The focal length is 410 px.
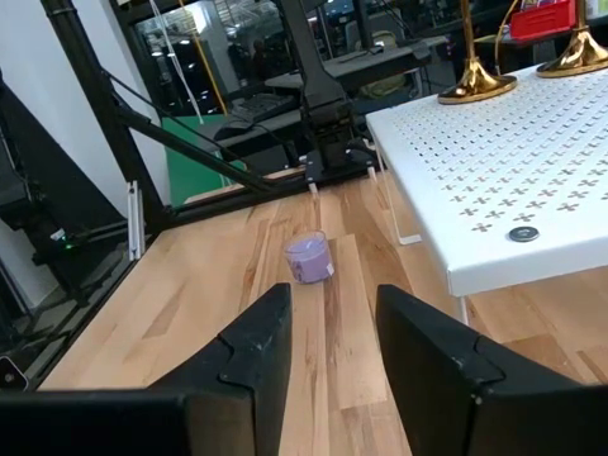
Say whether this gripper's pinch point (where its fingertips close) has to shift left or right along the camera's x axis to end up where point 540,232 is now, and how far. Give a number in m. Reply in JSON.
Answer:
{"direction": "right", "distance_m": 0.075}

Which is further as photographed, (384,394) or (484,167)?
(384,394)

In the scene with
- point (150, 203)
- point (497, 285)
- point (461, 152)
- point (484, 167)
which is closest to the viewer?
point (497, 285)

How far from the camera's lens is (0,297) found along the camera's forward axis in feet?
9.097

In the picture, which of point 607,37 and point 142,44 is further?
point 142,44

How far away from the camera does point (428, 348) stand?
73mm

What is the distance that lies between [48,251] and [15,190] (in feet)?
0.479

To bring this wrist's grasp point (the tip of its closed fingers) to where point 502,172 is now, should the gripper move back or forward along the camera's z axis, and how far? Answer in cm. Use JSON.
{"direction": "forward", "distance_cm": 9.3}

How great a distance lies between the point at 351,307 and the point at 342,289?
0.117ft

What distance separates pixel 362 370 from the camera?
1.066 ft

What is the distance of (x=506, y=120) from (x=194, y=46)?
11.930ft

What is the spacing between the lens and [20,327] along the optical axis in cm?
278.6

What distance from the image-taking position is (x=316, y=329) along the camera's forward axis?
38.9cm

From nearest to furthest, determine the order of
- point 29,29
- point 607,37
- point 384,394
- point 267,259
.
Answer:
point 384,394, point 267,259, point 607,37, point 29,29

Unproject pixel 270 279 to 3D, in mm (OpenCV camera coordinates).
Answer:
(-41, 63, 508)

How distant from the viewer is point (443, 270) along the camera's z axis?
0.484 ft

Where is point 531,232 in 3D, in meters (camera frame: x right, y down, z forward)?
(0.082, 0.002, 0.148)

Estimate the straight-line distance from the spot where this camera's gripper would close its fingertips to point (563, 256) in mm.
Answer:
84

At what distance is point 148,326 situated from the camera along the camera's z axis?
48.8 cm

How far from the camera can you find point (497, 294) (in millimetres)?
358

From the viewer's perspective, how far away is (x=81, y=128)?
11.094 feet

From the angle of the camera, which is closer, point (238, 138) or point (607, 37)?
point (238, 138)

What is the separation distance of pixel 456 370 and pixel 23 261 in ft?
11.883

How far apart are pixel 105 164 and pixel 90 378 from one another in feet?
11.372

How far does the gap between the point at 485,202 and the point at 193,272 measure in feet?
1.579

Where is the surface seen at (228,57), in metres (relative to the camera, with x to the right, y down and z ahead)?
(-0.639, -1.447, 3.481)

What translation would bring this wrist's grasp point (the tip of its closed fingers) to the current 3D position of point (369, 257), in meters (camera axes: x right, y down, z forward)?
(0.066, 0.016, 0.373)
